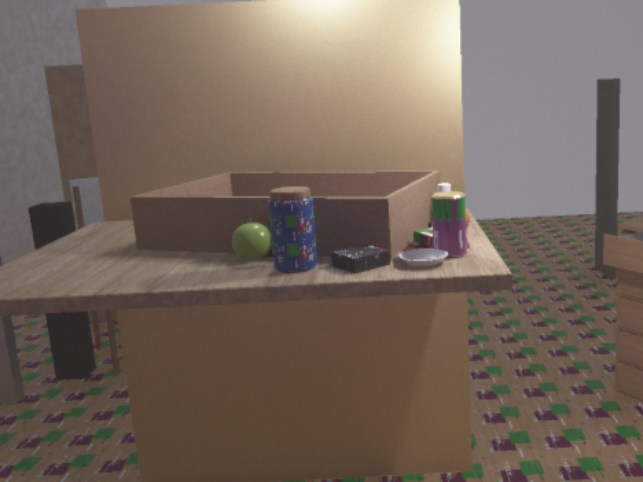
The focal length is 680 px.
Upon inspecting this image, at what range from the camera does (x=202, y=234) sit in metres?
1.49

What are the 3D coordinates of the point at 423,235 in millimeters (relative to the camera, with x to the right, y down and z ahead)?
(210, -11, 1376)

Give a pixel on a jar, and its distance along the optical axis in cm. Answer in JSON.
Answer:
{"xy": [293, 230], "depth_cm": 124.6}

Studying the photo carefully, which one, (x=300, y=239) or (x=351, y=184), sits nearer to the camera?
(x=300, y=239)

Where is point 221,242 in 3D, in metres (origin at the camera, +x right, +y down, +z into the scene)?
(-0.210, 0.002, 1.471)

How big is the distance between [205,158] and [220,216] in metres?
0.57

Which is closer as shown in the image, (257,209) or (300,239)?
(300,239)

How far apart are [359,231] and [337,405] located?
3.119 ft

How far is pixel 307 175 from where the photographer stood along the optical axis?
1784mm

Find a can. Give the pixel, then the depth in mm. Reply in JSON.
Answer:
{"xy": [449, 223], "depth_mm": 1267}

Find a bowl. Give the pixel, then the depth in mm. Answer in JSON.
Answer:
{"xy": [422, 256], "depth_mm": 1294}

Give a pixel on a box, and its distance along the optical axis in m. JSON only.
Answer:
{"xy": [360, 258], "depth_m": 1.234}

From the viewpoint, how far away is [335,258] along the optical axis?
1.28 m

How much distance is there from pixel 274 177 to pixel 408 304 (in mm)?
566

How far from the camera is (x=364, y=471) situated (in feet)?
7.10

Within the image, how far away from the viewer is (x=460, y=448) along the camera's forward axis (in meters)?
2.12

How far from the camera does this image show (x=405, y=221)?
140.0 cm

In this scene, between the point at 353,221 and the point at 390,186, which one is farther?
the point at 390,186

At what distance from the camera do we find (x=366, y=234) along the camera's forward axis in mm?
1329

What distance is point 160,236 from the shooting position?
153.4 centimetres

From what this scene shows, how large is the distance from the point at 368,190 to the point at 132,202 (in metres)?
0.56
